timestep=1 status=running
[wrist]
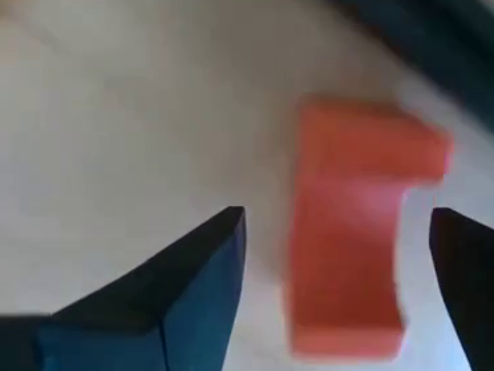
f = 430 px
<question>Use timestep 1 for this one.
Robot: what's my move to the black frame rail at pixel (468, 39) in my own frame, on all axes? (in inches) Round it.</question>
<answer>1 inch to the right, 2 inches up, 0 inches forward</answer>
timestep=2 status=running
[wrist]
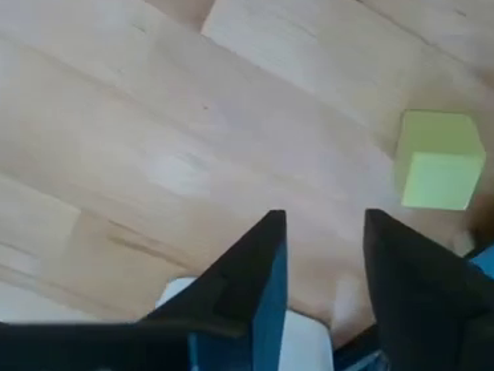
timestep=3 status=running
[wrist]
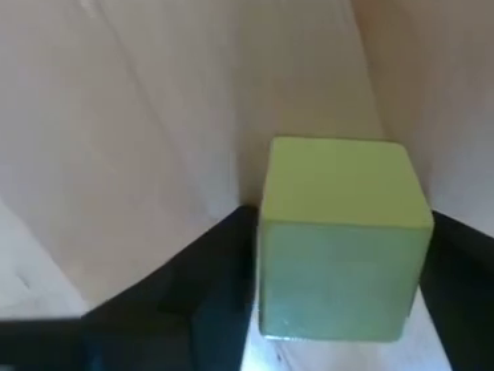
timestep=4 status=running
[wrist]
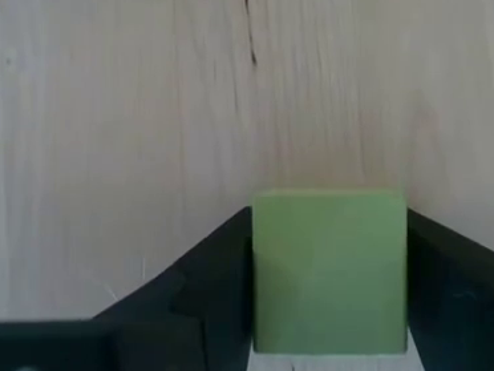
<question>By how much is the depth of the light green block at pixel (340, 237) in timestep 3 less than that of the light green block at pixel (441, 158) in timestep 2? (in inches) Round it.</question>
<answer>3 inches</answer>
